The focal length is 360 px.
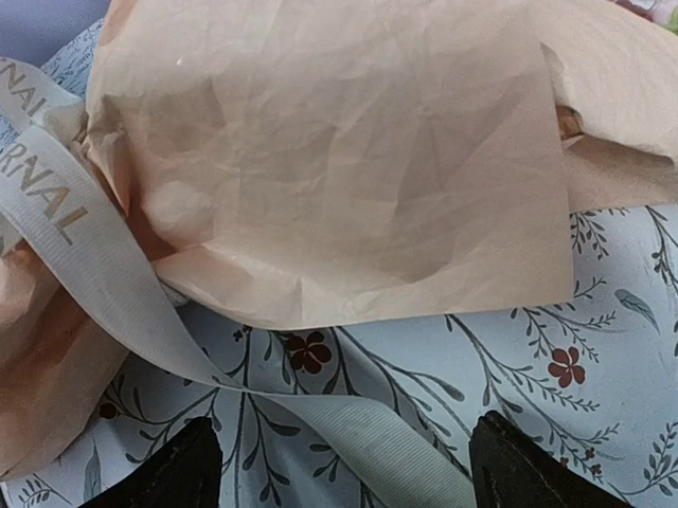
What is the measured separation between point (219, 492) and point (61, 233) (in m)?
0.095

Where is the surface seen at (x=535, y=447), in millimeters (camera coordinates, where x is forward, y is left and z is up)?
(67, -46, -46)

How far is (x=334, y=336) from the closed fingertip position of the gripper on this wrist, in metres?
0.035

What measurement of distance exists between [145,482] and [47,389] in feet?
0.155

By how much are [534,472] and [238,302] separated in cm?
7.8

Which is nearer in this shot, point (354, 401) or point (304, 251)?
point (304, 251)

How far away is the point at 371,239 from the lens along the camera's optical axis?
0.070 m

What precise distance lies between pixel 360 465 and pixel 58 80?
1.556 feet

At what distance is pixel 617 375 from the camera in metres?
0.093

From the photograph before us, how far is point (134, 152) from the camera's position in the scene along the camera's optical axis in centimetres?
7.1

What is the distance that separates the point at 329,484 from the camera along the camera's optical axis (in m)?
0.097

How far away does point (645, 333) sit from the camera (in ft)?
0.315

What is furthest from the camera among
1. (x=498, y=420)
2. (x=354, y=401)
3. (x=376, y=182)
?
(x=354, y=401)

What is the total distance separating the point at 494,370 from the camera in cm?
10.4

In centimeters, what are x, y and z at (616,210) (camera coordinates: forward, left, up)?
(11.9, -11.5, 1.7)

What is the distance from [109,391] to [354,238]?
0.419 feet

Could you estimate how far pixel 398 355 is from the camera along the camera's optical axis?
0.369 feet

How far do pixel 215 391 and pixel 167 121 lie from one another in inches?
3.69

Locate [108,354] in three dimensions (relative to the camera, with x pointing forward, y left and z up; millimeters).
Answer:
(94, 73, -32)

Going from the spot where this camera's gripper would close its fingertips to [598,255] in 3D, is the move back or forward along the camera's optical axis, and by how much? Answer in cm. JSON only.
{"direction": "forward", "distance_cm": 2.0}

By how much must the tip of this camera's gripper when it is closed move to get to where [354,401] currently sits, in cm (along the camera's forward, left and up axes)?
(1.4, -0.3, 0.5)

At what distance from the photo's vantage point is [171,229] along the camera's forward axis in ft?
0.272

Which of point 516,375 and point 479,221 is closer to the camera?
point 479,221

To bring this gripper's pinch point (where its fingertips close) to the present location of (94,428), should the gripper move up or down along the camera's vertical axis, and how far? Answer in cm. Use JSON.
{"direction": "down", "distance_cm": 2.2}

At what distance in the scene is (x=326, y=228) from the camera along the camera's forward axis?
0.234 ft

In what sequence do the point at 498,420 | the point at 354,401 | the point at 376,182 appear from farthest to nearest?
the point at 354,401 > the point at 498,420 > the point at 376,182

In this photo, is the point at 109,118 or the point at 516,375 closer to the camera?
the point at 109,118
